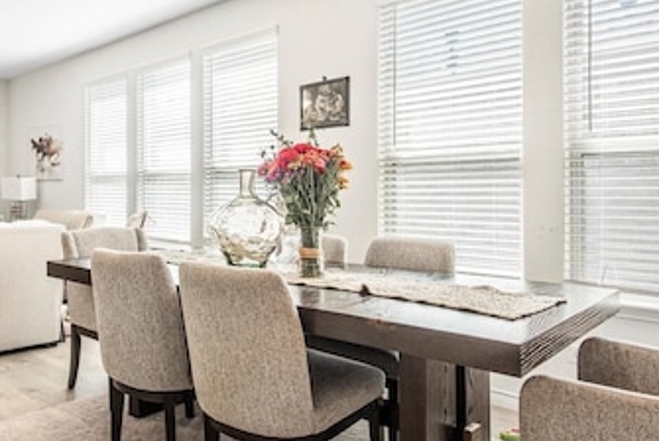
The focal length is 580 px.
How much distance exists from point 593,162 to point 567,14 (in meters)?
0.73

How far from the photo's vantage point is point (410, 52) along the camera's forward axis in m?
3.56

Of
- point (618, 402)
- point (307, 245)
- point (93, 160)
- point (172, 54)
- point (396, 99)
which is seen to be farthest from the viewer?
point (93, 160)

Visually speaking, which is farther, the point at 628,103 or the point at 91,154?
the point at 91,154

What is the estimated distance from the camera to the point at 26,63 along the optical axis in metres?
6.34

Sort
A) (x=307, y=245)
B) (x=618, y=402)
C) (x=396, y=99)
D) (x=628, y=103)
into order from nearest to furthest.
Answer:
(x=618, y=402) < (x=307, y=245) < (x=628, y=103) < (x=396, y=99)

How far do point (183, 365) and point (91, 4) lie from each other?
352 centimetres

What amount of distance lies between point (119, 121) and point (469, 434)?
15.8 ft

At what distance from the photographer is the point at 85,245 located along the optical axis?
3159 mm

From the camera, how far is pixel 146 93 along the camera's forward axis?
5321 mm

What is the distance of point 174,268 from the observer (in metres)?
2.56

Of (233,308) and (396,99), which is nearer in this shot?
(233,308)

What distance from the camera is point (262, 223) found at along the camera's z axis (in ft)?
7.85

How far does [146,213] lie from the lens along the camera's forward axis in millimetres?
5237

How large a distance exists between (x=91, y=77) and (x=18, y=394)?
3961 millimetres

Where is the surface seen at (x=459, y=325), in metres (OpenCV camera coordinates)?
(0.33, 0.27, 1.62)

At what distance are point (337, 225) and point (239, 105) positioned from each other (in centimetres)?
135

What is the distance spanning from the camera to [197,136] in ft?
15.8

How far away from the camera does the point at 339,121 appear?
12.6 ft

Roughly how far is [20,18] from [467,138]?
3913mm

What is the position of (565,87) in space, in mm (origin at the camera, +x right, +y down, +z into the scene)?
(1119, -657, 3026)

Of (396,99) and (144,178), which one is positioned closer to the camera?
(396,99)

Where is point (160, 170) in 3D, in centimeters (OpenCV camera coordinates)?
(-161, -48, 525)
